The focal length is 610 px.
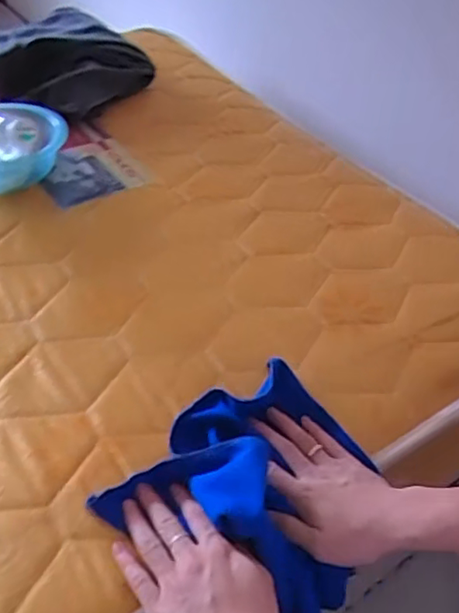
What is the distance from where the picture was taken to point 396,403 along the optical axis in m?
0.67

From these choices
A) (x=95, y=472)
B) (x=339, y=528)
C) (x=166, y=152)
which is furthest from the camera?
(x=166, y=152)

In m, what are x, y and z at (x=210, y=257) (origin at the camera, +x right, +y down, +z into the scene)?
(-0.026, -0.067, 0.822)

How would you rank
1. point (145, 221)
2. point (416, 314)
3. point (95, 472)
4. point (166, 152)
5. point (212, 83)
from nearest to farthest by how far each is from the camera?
point (95, 472) → point (416, 314) → point (145, 221) → point (166, 152) → point (212, 83)

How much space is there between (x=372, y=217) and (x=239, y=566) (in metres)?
0.56

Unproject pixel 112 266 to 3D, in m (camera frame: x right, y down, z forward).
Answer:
(-0.155, -0.053, 0.800)

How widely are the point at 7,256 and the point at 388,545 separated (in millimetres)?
586

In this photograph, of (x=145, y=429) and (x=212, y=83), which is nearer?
(x=145, y=429)

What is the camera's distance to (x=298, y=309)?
2.476ft

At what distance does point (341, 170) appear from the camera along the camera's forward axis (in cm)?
96.4

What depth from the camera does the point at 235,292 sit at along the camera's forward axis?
77.3cm

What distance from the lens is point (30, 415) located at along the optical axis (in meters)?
0.62

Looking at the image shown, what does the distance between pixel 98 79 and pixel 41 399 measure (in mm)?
634

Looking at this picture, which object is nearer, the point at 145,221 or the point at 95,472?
the point at 95,472

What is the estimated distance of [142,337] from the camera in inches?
27.92

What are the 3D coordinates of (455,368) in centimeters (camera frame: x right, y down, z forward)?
(26.6, 7.3, 71.3)

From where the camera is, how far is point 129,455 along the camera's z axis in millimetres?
599

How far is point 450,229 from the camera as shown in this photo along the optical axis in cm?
89.5

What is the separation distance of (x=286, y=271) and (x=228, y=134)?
1.167 ft

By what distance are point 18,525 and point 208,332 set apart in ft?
0.99

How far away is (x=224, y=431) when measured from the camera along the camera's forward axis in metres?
0.60

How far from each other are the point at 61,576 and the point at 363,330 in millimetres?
432

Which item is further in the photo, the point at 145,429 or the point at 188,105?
the point at 188,105
